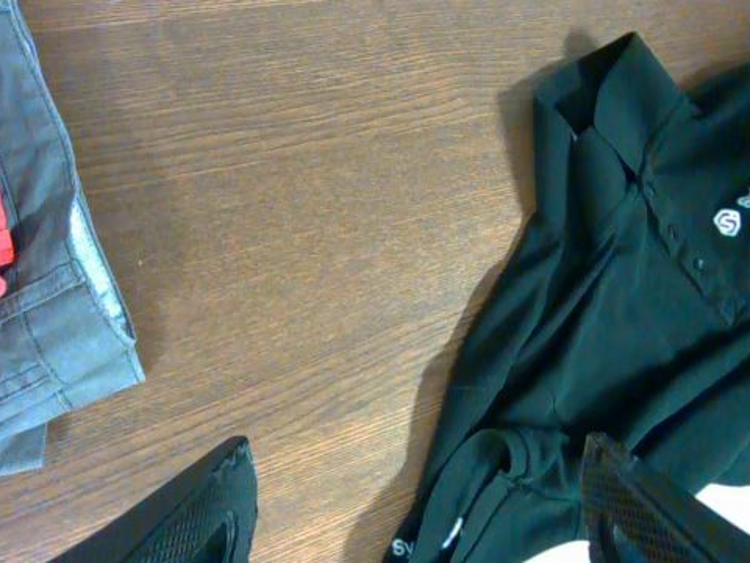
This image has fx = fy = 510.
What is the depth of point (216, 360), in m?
0.300
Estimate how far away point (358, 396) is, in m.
0.322
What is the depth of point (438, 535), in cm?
31.2
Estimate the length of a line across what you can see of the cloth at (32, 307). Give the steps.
Physical size ≈ 22.2 cm
Edges: (32, 39), (32, 466)
Size in the image = 466 - 39 = 427 px
